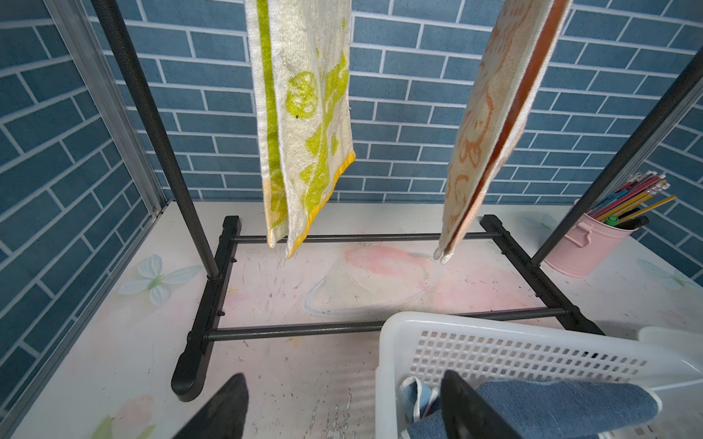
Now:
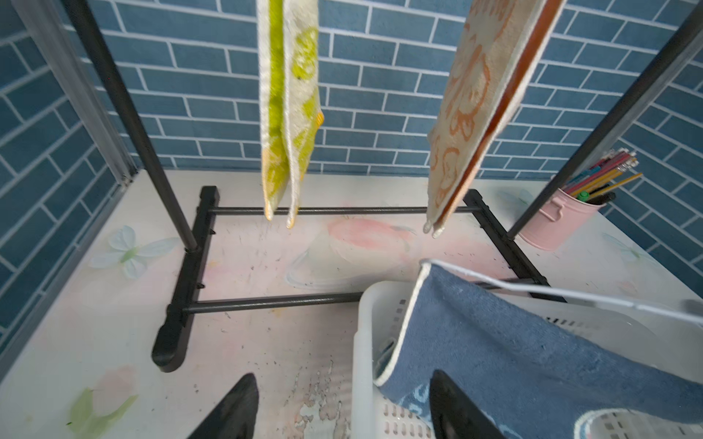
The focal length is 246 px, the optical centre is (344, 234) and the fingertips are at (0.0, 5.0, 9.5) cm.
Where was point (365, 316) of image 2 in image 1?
[387, 350]
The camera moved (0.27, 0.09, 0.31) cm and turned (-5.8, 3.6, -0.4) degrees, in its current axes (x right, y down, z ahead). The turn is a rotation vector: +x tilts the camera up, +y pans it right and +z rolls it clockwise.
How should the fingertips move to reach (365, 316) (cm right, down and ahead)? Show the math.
In image 1: (387, 350)
Lens distortion: small
With the camera's turn undone = (387, 350) rotated by (5.8, -3.6, 0.4) degrees = (369, 320)
Disparity in x = 369 - 365 = 4 px, too small to triangulate
Depth ~ 24.3 cm
Right of the camera ~ 2.1 cm
Down from the camera ~ 7.6 cm
From the fingertips = (right, down, depth) - fingertips = (2.1, 7.6, 24.3) - (0.0, 5.0, 9.5) = (2.1, 2.6, 14.8) cm
Would the fingertips close on that exact spot? no
